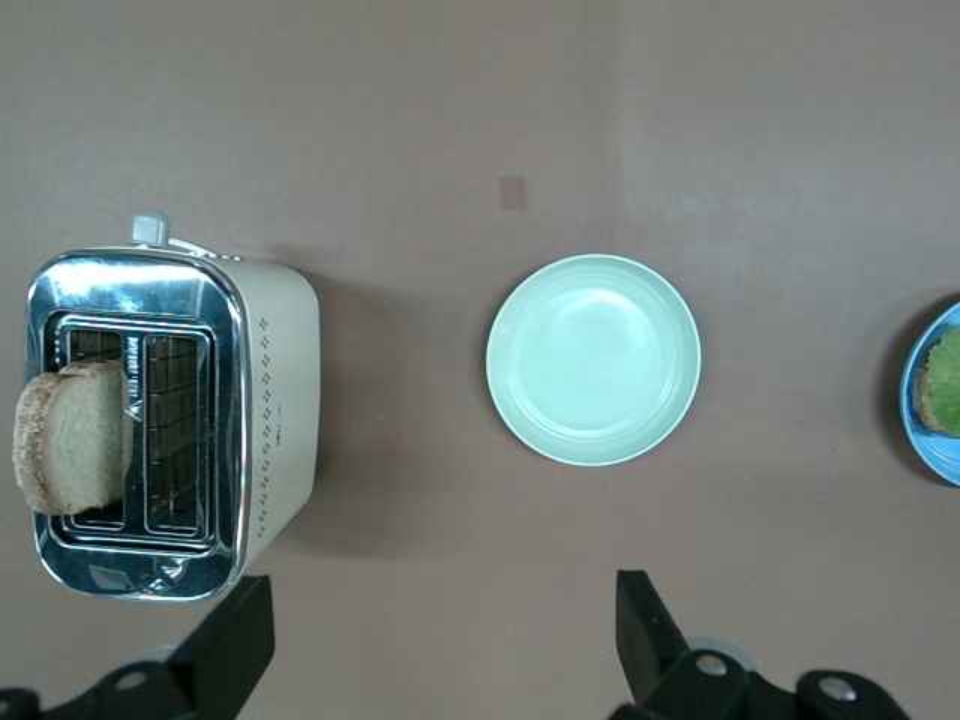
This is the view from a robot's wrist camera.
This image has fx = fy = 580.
[request] How far ahead of the fingertips is the toaster seen at (212, 333), measured along the gripper's pointing direction? A rough figure will do. Tell me briefly.
[reply] About 23 cm.
[request] What's the image-vertical offset of the toaster seen at (212, 333) from the gripper's line in the wrist camera? A rough figure will do. Tell me briefly.
[reply] 6 cm up in the wrist view.
[request] The toaster seen at (212, 333) on the left side of the tool?
[reply] yes
